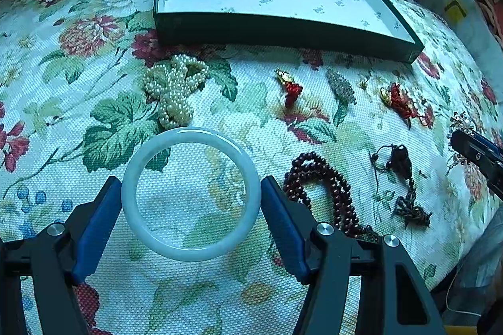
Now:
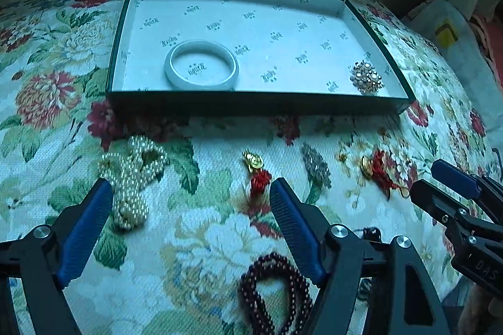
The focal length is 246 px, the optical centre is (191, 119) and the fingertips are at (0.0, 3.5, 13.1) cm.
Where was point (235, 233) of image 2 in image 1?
[275, 136]
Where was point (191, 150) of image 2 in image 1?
[228, 67]
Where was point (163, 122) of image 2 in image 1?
[203, 47]
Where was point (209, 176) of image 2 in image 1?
[246, 87]
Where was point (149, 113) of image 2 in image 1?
[188, 42]
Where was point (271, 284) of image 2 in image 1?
[314, 188]
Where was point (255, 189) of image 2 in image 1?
[289, 100]
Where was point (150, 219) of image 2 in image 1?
[194, 120]
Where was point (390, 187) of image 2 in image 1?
[410, 116]
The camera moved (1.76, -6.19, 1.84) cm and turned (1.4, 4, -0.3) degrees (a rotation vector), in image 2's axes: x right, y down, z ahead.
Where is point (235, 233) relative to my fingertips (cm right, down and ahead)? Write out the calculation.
Same point in image 1: (275, 136)
Lens distortion: too large to triangulate
Depth ≈ 15.4 cm
Right of the camera ≈ 3.1 cm
Down from the camera ≈ 7.9 cm
From the fingertips = (right, down, depth) - fingertips = (3.1, 7.9, 15.4) - (0.0, 3.5, 13.1) = (3.1, 4.4, 2.3) cm
Would closing now pinch that exact spot? no
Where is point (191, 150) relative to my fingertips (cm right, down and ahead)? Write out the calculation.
Same point in image 1: (228, 67)
Lens distortion: small
Corrected for the turn = (228, 67) rotated by (-1.4, -4, 0.3) degrees = (211, 74)
Shift in y = 74 - 150 = -76 px
Pixels from centre = 74 - 119 = -45 px
Depth = (focal length × move down - pixels from centre × move ahead) / shift = (246 × (-6.19) - (-45) × 1.84) / (-76) = (-1522.74 - (-82.8)) / (-76) = -1439.94 / (-76) = 18.9 cm
Right of the camera = (x - centre x) × depth / focal length = (191 - 191) × 18.9 / 246 = 0.0 cm
Down from the camera = (y - centre y) × depth / focal length = (150 - 119) × 18.9 / 246 = 2.4 cm
From the fingertips = (right, down, depth) - fingertips = (0.0, 2.4, 18.9) - (0.0, 3.5, 13.1) = (0.0, -1.1, 5.8) cm
Would closing now pinch that exact spot? no
